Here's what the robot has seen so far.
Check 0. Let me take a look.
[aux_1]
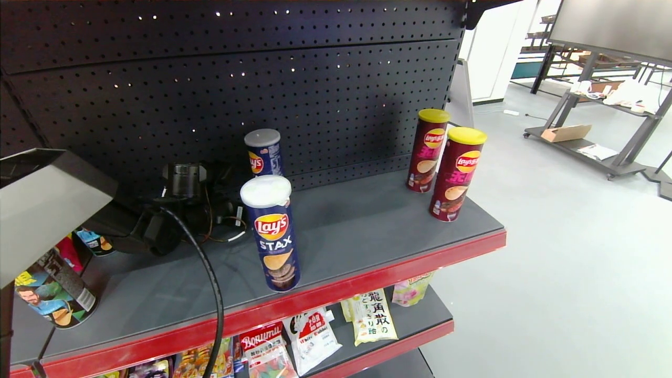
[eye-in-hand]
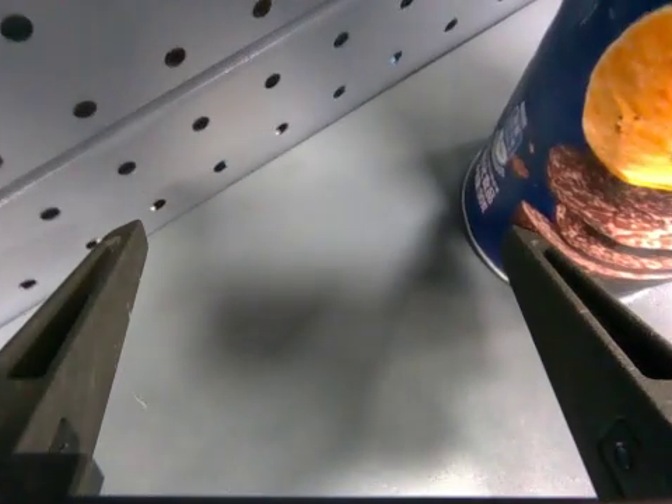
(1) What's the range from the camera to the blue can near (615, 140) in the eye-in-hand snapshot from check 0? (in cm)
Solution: 9.2
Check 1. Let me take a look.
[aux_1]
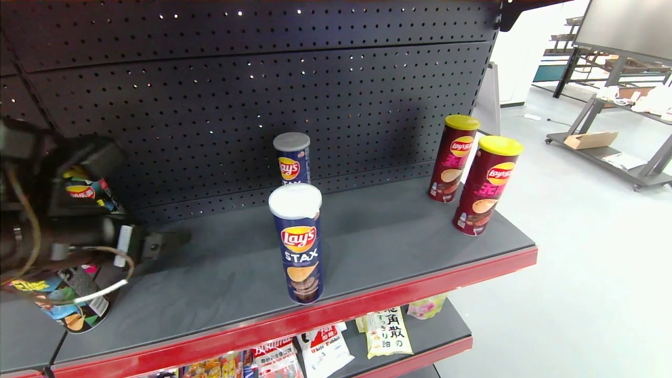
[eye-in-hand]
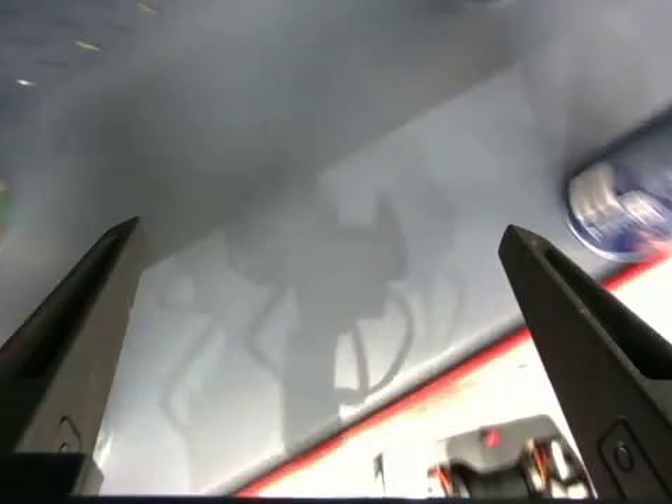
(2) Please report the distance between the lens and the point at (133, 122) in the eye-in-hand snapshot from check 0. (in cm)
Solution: 12.3
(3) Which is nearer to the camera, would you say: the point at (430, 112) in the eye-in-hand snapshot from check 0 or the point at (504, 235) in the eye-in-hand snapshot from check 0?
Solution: point at (504, 235) in the eye-in-hand snapshot from check 0
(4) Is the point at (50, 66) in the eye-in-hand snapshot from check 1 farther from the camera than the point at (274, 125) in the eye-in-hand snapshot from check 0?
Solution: yes
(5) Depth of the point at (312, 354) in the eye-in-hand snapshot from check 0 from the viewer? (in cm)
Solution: 15.4
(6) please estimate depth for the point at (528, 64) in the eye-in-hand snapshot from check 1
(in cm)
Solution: 30.6
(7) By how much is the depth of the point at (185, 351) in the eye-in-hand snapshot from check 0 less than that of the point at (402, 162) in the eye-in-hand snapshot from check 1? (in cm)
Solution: 14.1
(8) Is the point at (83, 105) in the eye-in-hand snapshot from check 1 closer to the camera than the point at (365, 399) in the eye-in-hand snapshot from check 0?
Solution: no
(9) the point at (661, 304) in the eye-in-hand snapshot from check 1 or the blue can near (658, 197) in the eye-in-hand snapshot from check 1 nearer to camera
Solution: blue can near (658, 197) in the eye-in-hand snapshot from check 1
